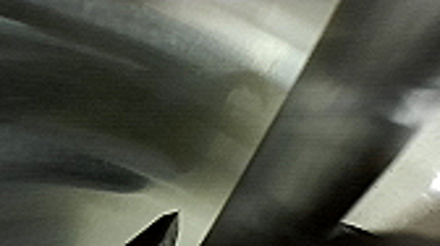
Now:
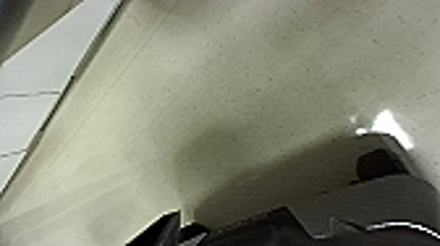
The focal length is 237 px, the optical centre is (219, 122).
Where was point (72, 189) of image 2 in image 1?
out of view
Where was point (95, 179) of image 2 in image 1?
out of view
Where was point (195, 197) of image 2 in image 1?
out of view
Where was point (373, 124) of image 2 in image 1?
out of view
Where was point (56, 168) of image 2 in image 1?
out of view
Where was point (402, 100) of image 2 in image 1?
out of view
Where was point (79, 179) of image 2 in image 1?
out of view
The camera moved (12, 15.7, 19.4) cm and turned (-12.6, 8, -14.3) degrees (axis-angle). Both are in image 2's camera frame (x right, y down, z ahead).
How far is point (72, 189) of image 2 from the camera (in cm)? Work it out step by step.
Same point in image 1: out of view, so can't triangulate
Estimated depth ~ 121.9 cm
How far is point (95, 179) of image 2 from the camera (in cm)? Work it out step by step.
Same point in image 1: out of view, so can't triangulate
Estimated depth ~ 109.7 cm
